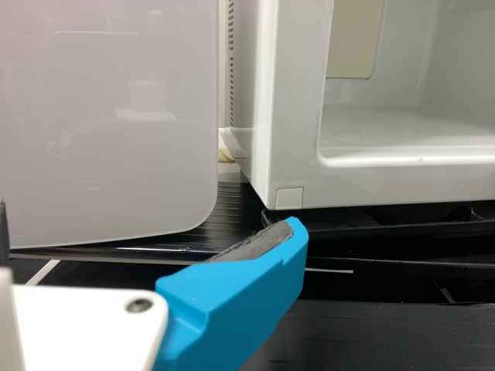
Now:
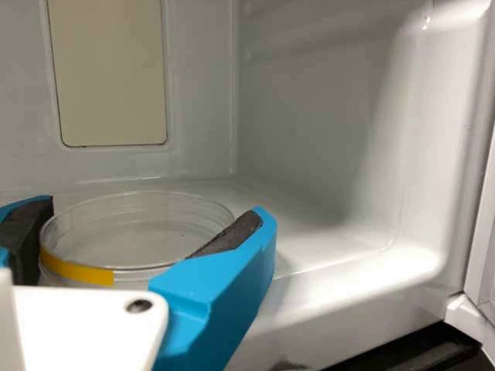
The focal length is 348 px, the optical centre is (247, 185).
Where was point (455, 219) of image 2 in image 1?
out of view
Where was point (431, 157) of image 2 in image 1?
out of view
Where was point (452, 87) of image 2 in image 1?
out of view
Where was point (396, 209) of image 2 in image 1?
out of view
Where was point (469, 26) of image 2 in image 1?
out of view
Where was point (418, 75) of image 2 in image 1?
out of view
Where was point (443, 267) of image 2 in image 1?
out of view
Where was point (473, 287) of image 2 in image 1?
out of view
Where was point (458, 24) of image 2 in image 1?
out of view
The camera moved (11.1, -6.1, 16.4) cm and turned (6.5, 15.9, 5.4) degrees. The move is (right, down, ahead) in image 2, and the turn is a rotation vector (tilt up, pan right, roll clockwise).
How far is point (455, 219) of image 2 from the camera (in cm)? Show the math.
Same point in image 1: out of view, so can't triangulate
Depth by eye ≈ 18.6 cm
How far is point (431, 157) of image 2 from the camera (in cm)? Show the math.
Same point in image 1: out of view, so can't triangulate
Depth by eye ≈ 19.1 cm
